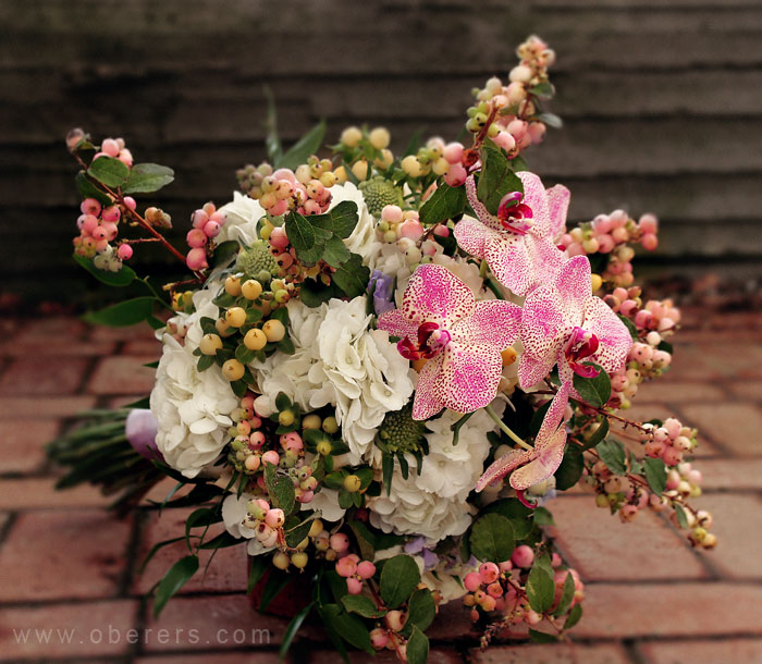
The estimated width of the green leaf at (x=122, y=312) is 0.8 in.
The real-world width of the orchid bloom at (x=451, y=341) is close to 4.0 in.
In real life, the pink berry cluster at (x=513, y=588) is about 3.3 in long.
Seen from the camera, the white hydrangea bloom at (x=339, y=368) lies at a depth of 33.2 in.
